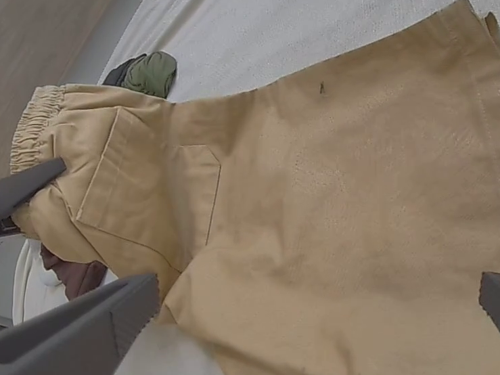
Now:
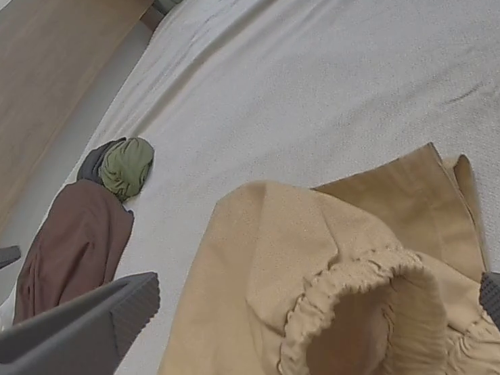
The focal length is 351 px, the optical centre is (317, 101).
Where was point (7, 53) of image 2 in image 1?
out of view
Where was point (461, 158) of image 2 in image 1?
[490, 15]
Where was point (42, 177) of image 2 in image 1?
hidden
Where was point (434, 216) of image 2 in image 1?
[467, 62]
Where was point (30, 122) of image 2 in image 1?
[44, 54]
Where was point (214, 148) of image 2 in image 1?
[242, 46]
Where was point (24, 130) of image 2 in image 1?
[38, 62]
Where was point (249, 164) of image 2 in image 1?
[280, 53]
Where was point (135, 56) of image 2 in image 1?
out of view
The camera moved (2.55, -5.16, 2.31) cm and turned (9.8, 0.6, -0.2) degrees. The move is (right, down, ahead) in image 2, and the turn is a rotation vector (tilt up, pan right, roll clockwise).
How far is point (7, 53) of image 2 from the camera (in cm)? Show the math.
Same point in image 1: out of view, so can't triangulate
Depth by eye ≈ 85.0 cm
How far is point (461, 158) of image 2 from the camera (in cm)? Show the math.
Same point in image 1: (490, 15)
Lens distortion: too large to triangulate
Depth by eye ≈ 19.5 cm
